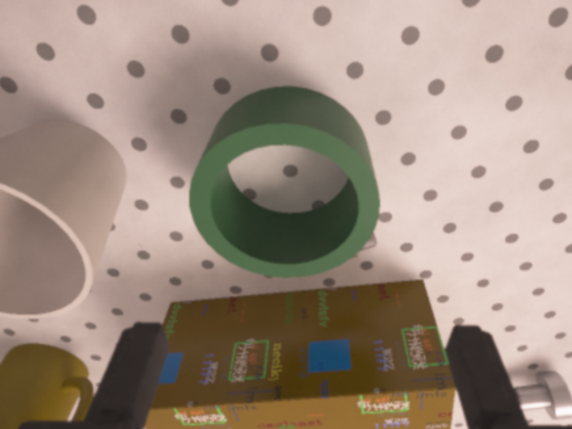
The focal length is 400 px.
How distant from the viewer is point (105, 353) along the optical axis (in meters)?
0.377

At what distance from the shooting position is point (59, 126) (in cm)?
22.7

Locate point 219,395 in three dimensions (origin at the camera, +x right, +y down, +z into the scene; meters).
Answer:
(-0.039, 0.111, 0.258)

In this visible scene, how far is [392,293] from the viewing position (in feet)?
0.965

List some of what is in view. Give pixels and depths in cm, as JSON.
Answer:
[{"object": "box", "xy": [307, 398], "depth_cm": 24.6}, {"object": "cup", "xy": [4, 232], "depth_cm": 24.0}, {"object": "bolt", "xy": [547, 395], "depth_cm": 34.5}]

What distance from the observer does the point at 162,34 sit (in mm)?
204

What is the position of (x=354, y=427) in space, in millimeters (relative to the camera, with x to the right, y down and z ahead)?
(45, 135, 264)

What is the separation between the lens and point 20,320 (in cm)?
35.3

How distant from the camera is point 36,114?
236mm

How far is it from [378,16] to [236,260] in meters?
0.149

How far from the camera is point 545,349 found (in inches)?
13.57

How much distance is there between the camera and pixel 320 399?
0.245 metres
